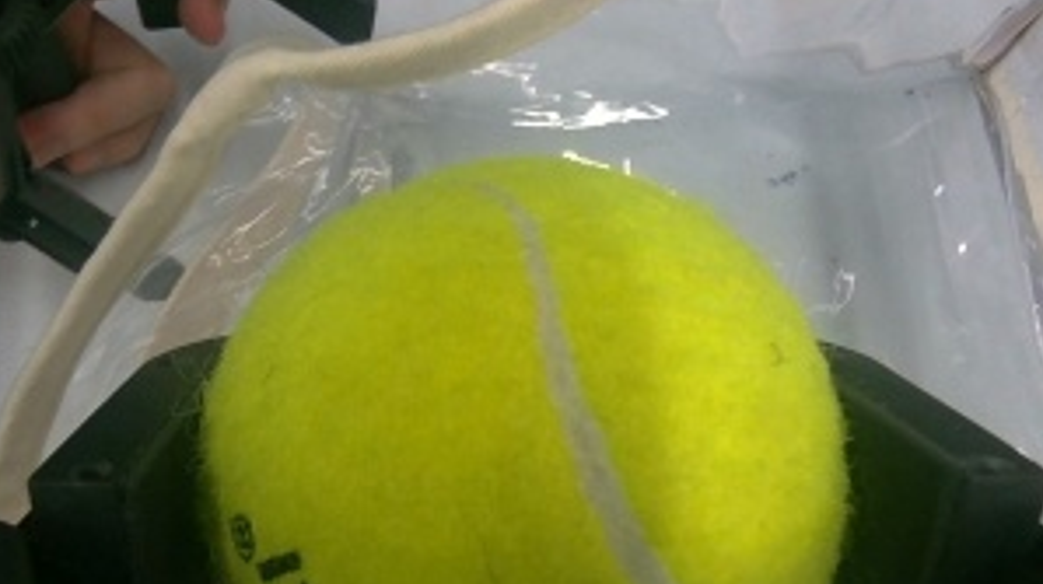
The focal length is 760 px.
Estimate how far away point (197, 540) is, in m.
0.086
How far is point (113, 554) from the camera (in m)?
0.072
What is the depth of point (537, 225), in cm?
7.4
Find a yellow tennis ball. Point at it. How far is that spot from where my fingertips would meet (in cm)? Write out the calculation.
Where the fingertips would meet: pixel (506, 446), depth ≈ 11.2 cm
Yellow tennis ball: pixel (519, 473), depth ≈ 6.3 cm
Ahead = object depth - fingertip depth = 6.3 - 11.2 = -4.9 cm
Right of the fingertips ≈ -0.3 cm
Down from the fingertips ≈ -0.1 cm
Distance = sqrt(ahead^2 + right^2 + down^2) = sqrt((-4.9)^2 + (-0.3)^2 + (-0.1)^2) = 4.9 cm
